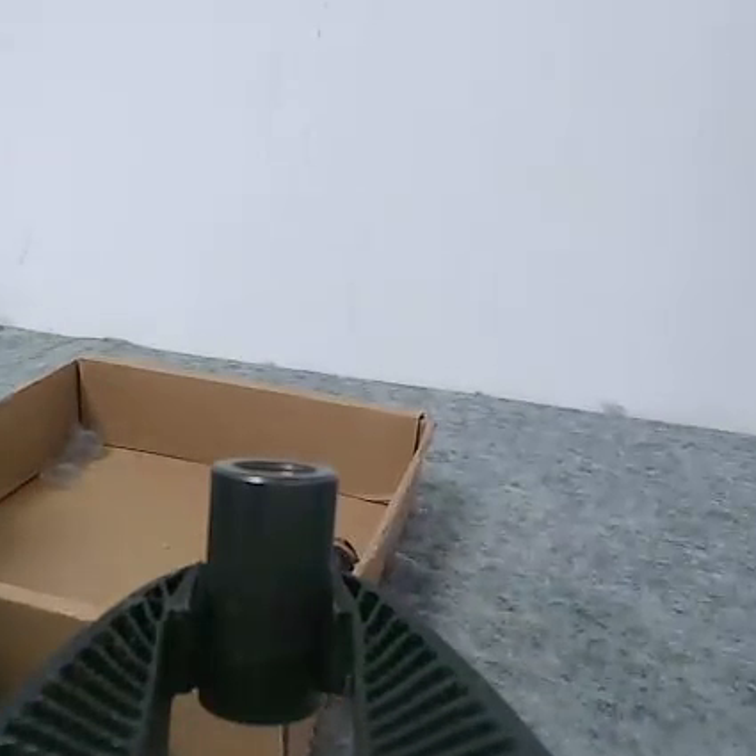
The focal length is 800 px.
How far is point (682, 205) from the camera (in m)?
0.373
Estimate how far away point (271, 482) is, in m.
0.106
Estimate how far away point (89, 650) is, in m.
0.096
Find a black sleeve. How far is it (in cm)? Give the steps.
Pixel: (267, 530)
Opposite edges: (265, 723), (271, 459)
Apparent size = sqrt((271 - 265)^2 + (723 - 459)^2) = 264 px
True size ≈ 3.6 cm
Distance from the camera = focal length * true size / apparent size = 800 * 3.6 / 264 = 10.9 cm
